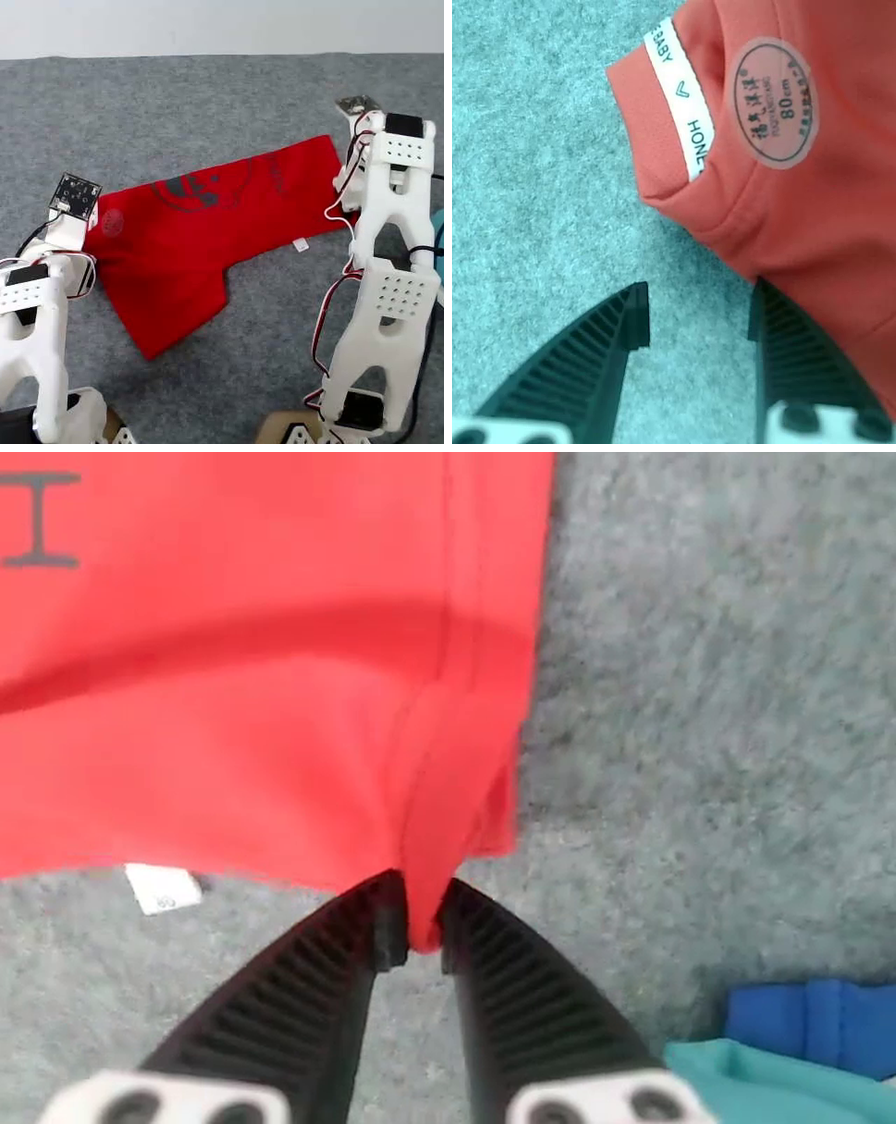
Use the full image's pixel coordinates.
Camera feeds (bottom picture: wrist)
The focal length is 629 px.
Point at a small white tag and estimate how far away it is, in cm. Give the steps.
Location: (161, 891)
Opposite edges: (133, 891), (192, 876)
Apparent span = sqrt((192 - 133)^2 + (891 - 876)^2) = 61 px
True span ≈ 1.5 cm
Distance from the camera = focal length * true span / apparent span = 629 * 1.5 / 61 = 15.5 cm
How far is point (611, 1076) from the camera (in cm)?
7.9
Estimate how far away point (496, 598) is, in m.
0.11
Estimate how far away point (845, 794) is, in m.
0.14
